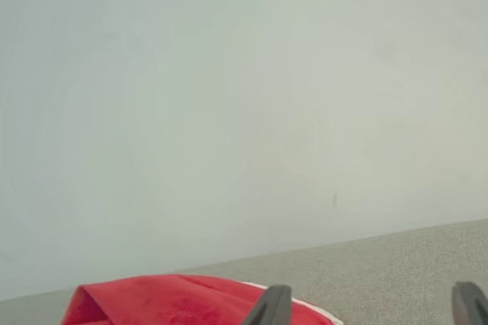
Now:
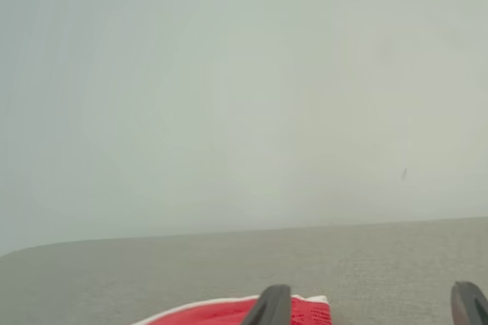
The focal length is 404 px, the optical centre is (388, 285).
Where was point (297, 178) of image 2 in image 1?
[231, 214]
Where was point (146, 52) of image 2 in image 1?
[71, 109]
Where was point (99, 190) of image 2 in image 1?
[34, 245]
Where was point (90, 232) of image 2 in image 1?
[28, 289]
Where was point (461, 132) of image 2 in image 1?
[378, 157]
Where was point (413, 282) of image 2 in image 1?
[331, 294]
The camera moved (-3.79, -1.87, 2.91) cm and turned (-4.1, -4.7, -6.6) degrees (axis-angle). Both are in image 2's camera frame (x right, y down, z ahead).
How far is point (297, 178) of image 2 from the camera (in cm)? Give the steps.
In image 1: (231, 214)
Lens distortion: small
With the camera's turn undone = (231, 214) rotated by (4.1, 4.7, 6.6) degrees = (276, 171)
Shift in x = 276 - 297 = -21 px
Pixels from centre = 276 - 388 = -112 px
Depth = (focal length * move right - pixels from centre * move ahead) / shift = (404 * (-3.79) - (-112) * 2.91) / (-21) = (-1531.16 - (-325.92)) / (-21) = -1205.24 / (-21) = 57.4 cm
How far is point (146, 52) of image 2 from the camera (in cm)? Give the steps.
In image 1: (71, 109)
Lens distortion: too large to triangulate
Estimated depth: about 51.7 cm
